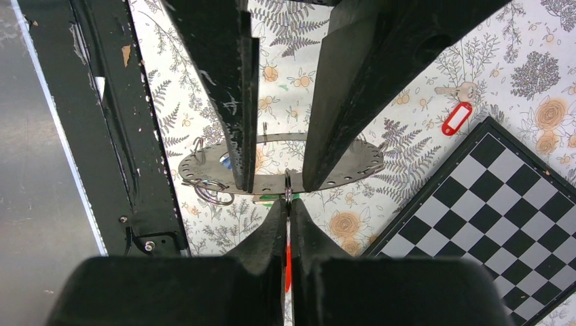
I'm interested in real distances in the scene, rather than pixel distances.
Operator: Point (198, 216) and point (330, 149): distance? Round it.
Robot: Straight line: 0.36 m.
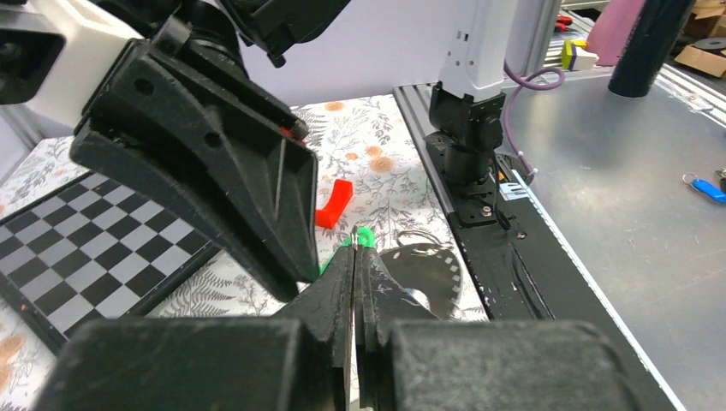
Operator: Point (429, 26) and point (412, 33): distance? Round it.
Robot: Straight line: 0.04 m.
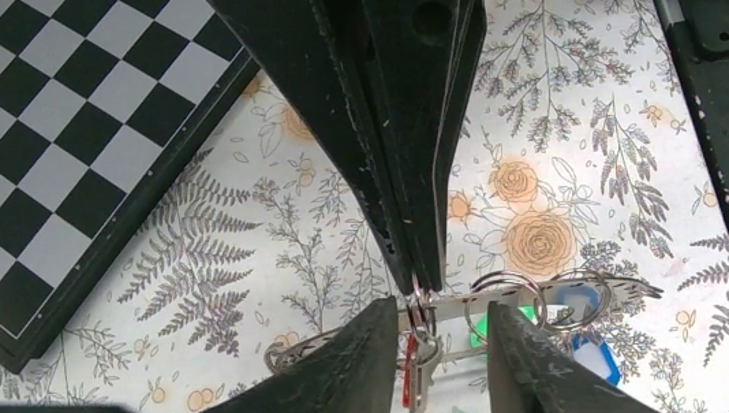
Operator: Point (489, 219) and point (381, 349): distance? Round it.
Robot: Straight line: 0.24 m.
